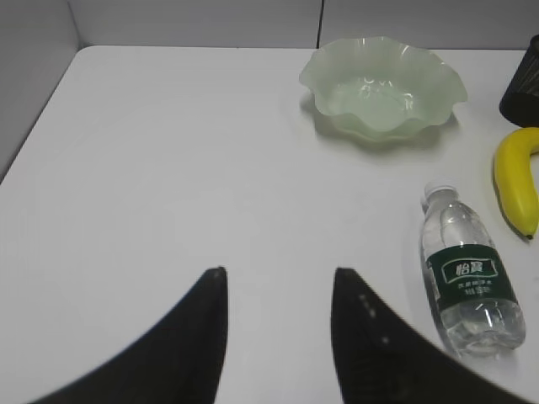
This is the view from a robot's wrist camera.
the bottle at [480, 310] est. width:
6.2 cm.
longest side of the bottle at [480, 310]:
17.6 cm.
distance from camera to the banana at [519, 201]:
44.1 cm.
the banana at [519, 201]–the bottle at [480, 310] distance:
16.7 cm.
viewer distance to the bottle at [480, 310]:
33.2 cm.
